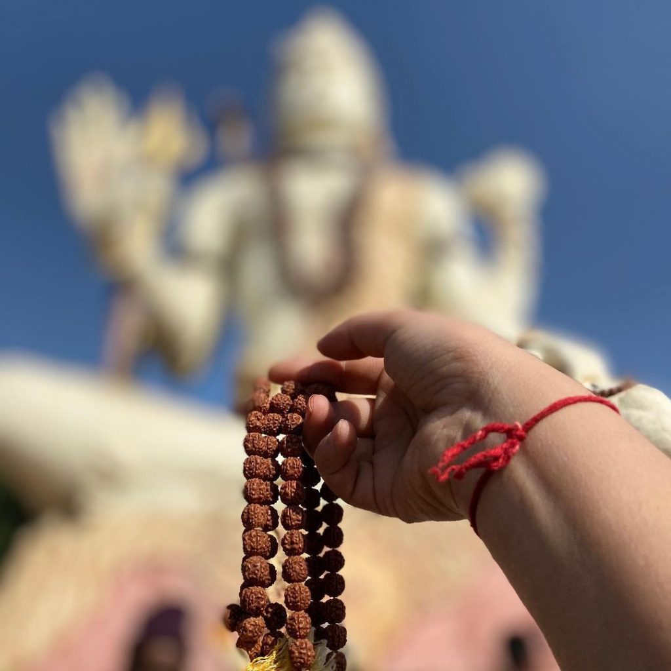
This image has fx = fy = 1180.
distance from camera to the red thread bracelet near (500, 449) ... 39 centimetres
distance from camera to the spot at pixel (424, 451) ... 43 centimetres
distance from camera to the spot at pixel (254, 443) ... 46 centimetres
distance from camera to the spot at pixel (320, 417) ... 46 centimetres
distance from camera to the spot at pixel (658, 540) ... 35 centimetres
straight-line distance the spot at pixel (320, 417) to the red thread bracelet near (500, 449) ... 9 centimetres
